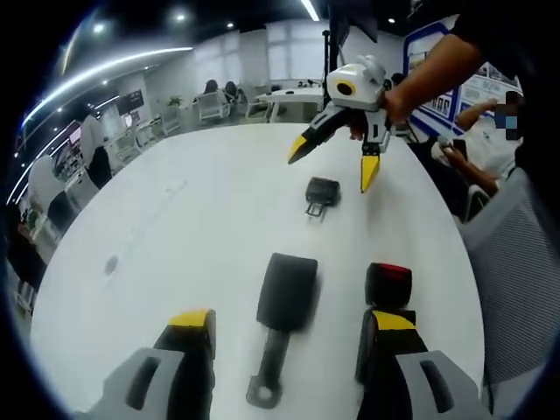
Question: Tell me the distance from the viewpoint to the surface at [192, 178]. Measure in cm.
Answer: ~38.7 cm

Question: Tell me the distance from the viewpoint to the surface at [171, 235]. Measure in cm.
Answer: ~26.0 cm

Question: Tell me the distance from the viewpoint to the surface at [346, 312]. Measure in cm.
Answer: ~17.5 cm

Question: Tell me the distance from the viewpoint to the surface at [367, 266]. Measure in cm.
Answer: ~21.3 cm

